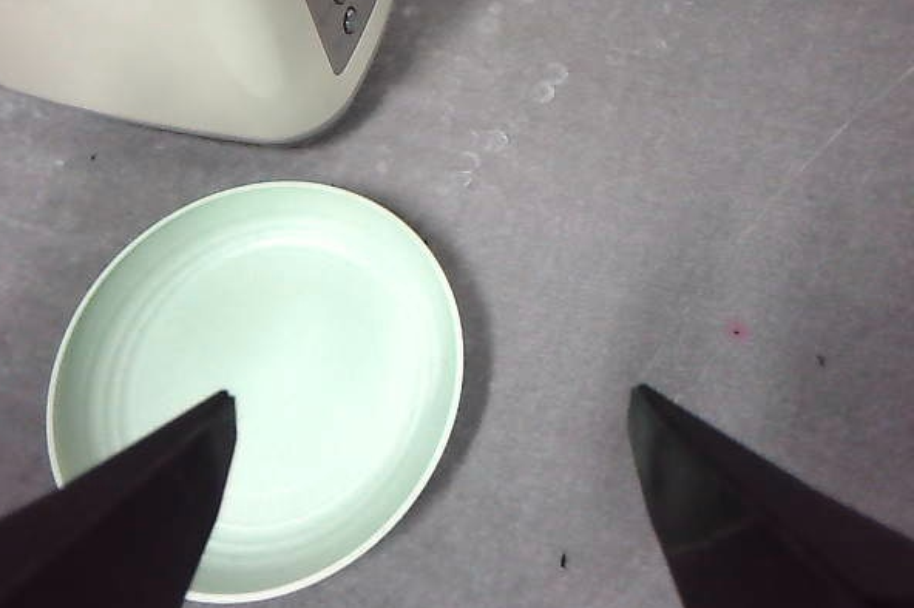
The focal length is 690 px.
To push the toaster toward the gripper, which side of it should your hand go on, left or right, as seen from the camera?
Left
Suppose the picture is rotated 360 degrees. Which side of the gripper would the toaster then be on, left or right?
Left
